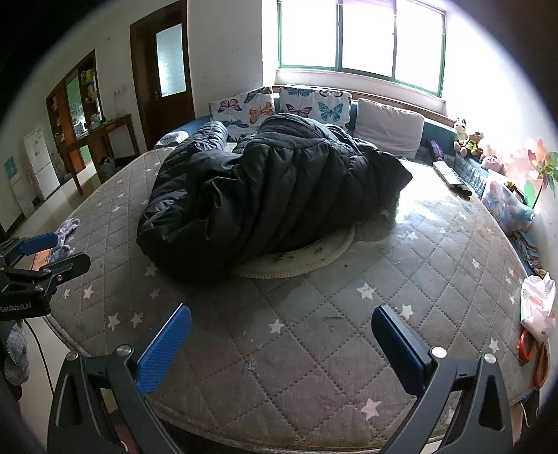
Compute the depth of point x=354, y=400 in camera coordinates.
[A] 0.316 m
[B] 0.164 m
B
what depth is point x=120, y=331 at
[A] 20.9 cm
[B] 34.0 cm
A
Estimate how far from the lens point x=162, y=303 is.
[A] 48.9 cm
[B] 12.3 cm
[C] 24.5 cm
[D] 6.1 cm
C
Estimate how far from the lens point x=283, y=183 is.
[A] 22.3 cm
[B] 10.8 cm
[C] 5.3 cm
A
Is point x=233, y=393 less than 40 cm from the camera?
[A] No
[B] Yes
B
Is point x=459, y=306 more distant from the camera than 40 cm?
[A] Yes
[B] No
B
